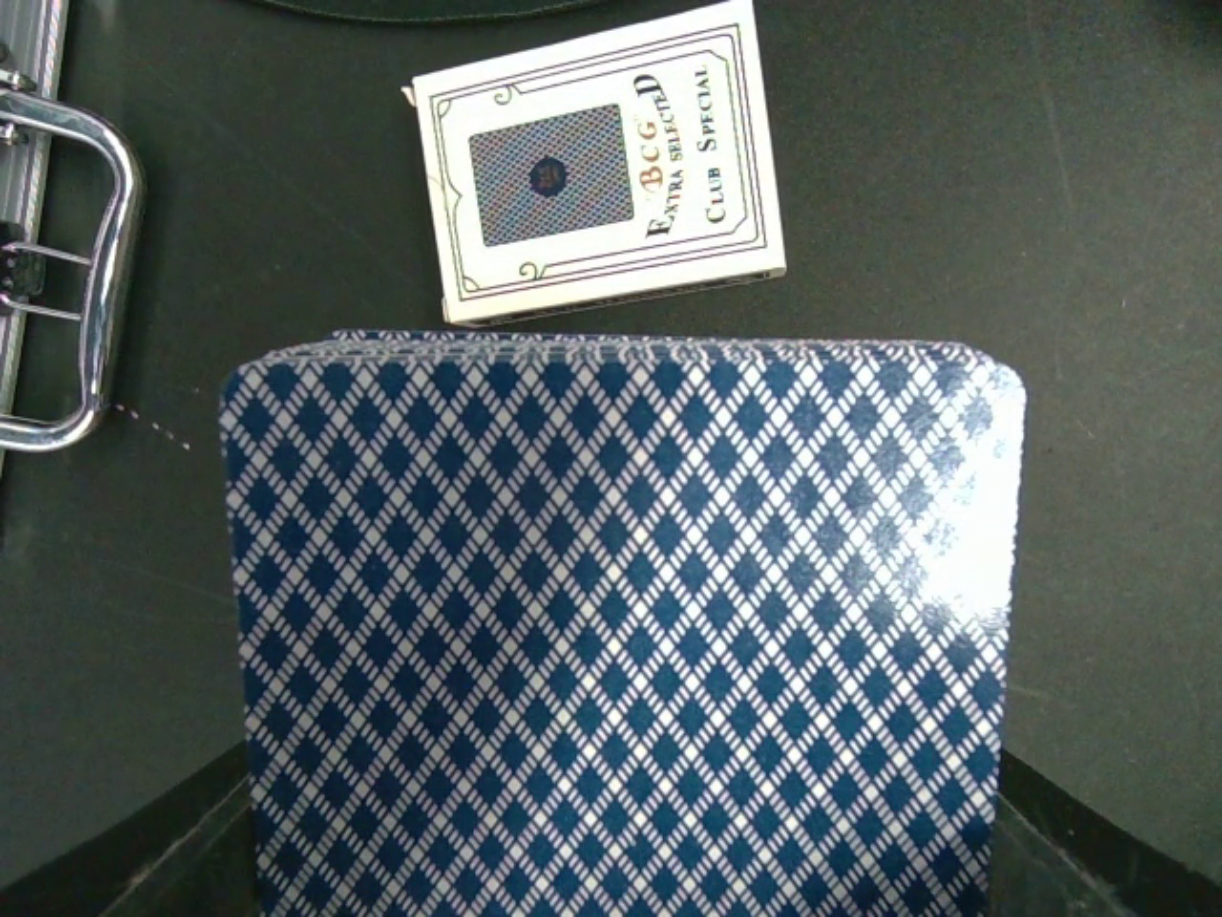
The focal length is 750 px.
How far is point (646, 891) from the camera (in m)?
0.060
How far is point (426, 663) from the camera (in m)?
0.065
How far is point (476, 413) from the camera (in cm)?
6.2
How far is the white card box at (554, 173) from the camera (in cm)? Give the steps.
True span ≈ 8.8 cm
Edges: (428, 196), (768, 136)
Span in pixels = √((768 − 428)² + (196 − 136)²) = 345 px
Depth = focal length × true span ÷ span in pixels = 750 × 8.8 ÷ 345 = 19.1 cm
